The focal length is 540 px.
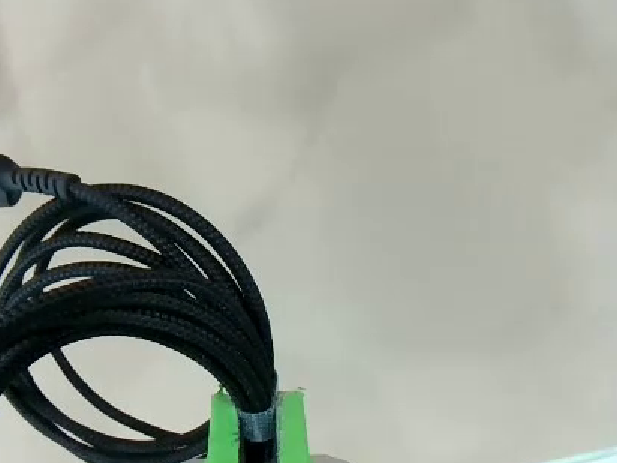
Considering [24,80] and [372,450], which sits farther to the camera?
[372,450]

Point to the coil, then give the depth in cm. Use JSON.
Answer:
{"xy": [105, 309], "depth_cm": 12.3}

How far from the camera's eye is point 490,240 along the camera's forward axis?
379 mm

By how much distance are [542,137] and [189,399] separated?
34.1cm

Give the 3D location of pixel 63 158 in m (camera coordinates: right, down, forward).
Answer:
(-0.182, -0.059, 0.378)

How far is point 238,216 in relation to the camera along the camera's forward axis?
38.4 centimetres

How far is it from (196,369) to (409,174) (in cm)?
22.2

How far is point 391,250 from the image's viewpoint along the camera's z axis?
38.5 centimetres

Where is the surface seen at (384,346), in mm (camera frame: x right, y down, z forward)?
(58, 86, 403)

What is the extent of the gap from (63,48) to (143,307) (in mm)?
311

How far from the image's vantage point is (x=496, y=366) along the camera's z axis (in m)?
0.403

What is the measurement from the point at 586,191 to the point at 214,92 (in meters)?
0.275

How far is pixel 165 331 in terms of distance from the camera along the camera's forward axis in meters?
0.127

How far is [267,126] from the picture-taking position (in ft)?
1.204

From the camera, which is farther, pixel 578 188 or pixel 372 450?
pixel 372 450

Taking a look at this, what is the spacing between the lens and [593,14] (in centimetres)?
33.3

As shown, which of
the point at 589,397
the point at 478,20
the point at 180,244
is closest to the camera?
the point at 180,244

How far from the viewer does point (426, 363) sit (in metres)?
0.405
